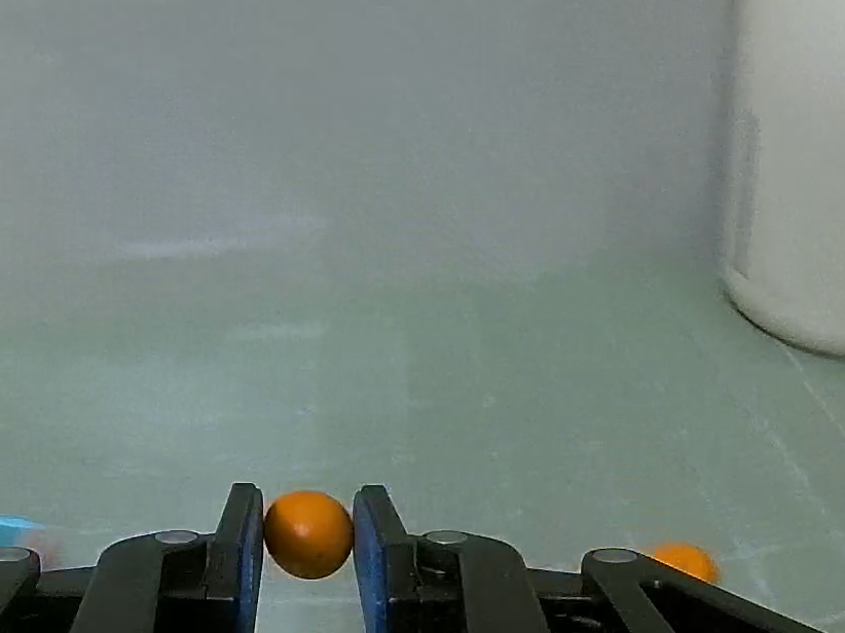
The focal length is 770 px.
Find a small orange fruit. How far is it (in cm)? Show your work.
Pixel: (306, 533)
Endpoints: (309, 491), (309, 580)
Span in the image = 580 - 491 = 89 px
Actual span ~ 1.6 cm
Distance from the camera = focal length * actual span / span in the image = 770 * 1.6 / 89 = 13.8 cm
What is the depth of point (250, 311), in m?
0.397
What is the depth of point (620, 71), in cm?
37.2
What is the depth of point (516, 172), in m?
0.402
